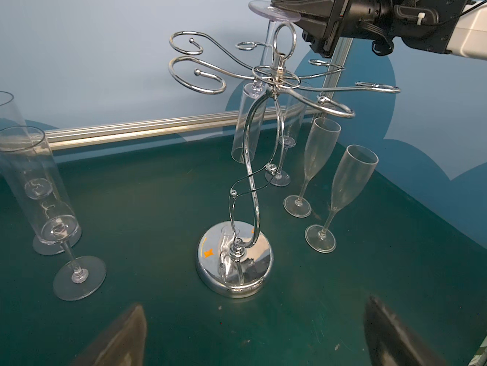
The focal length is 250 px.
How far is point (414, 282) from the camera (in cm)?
49.2
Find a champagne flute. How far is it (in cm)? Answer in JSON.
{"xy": [359, 160], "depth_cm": 39.3}
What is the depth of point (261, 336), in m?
0.370
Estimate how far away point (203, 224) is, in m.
0.504
